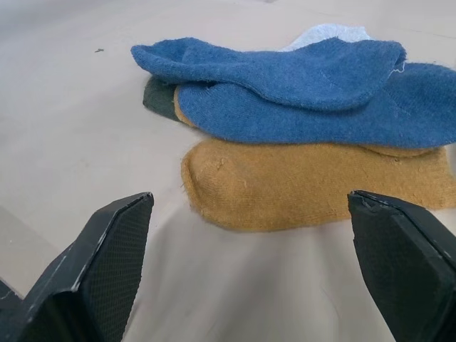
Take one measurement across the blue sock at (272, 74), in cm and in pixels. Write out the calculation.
True size ≈ 14.6 cm
Edges: (153, 74), (390, 74)
Size in pixels = 390 - 153 = 237 px
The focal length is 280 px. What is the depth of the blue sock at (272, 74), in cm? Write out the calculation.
Distance from the camera = focal length · true size / size in pixels = 280 · 14.6 / 237 = 17.2 cm
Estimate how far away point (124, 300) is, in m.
0.071
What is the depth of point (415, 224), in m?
0.069
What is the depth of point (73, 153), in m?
0.172
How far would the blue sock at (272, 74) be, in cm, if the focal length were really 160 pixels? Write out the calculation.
Distance from the camera = focal length · true size / size in pixels = 160 · 14.6 / 237 = 9.9 cm
